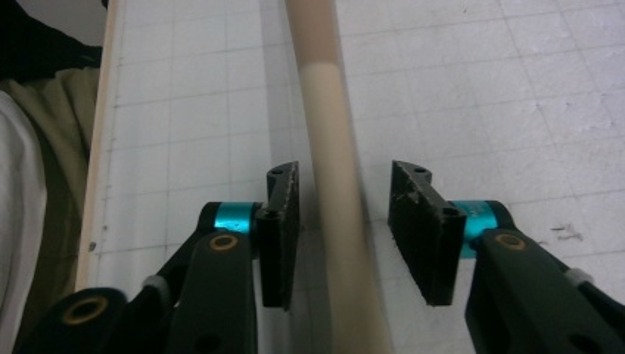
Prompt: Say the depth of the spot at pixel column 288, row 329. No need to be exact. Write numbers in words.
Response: ten centimetres

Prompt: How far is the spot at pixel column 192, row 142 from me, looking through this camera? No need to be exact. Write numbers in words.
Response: twelve centimetres

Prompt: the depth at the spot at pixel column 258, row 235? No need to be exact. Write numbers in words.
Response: seven centimetres

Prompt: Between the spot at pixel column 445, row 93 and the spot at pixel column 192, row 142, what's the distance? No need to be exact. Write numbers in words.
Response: ten centimetres

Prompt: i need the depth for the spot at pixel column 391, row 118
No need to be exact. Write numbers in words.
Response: twelve centimetres

